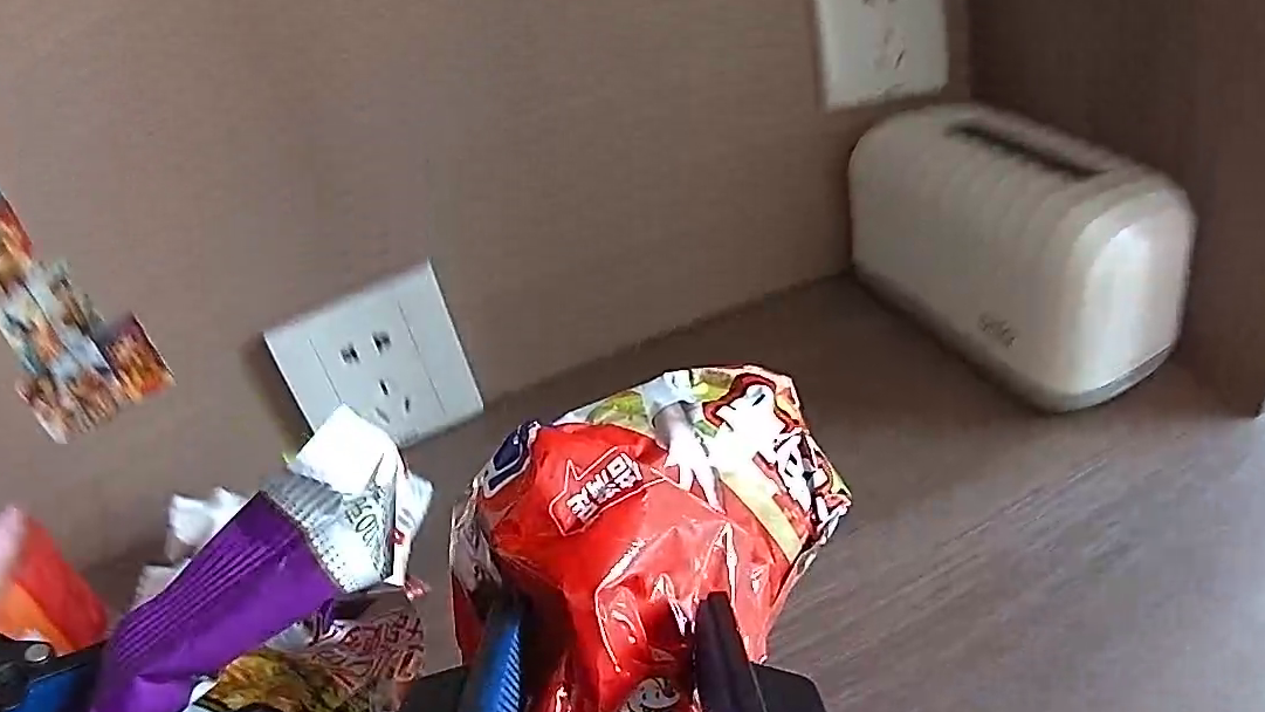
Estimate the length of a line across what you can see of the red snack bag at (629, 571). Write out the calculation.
Real size ≈ 6.2 cm
Endpoints: (466, 496), (769, 636)
Apparent size = √((769 - 466)² + (636 - 496)²) = 334 px
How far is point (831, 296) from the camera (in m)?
0.378
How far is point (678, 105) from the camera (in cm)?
31.0
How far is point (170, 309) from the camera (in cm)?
28.2
